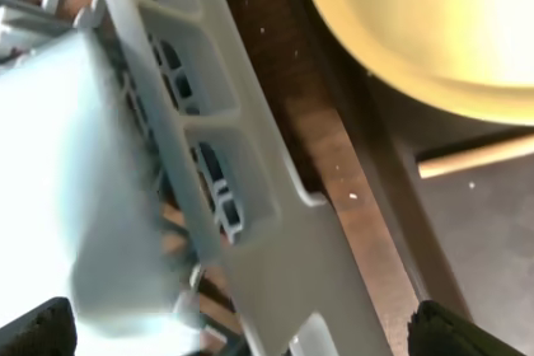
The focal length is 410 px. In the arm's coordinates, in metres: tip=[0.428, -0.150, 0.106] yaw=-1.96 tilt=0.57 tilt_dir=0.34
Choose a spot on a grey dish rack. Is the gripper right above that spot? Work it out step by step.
Grey dish rack: pixel (284, 258)
Going straight down, the gripper lands at: (267, 297)
Offset right in the image ~ -0.002 m
Offset up in the image ~ 0.006 m
Image right, in the arm's axes = (cos(yaw), sin(yaw)) = (cos(-1.96), sin(-1.96)) = (-0.379, -0.925)
Image up, in the arm's axes = (-sin(yaw), cos(yaw)) = (0.925, -0.379)
Move = offset right * image right + offset up * image up = -0.002 * (-0.379, -0.925) + 0.006 * (0.925, -0.379) = (0.006, 0.000) m
New position = tip + move = (0.428, -0.150) + (0.006, 0.000) = (0.434, -0.150) m
Length of the move = sqrt(0.006**2 + 0.000**2) = 0.006 m
Lined up (within 0.02 m)? 0.006 < 0.02, so yes
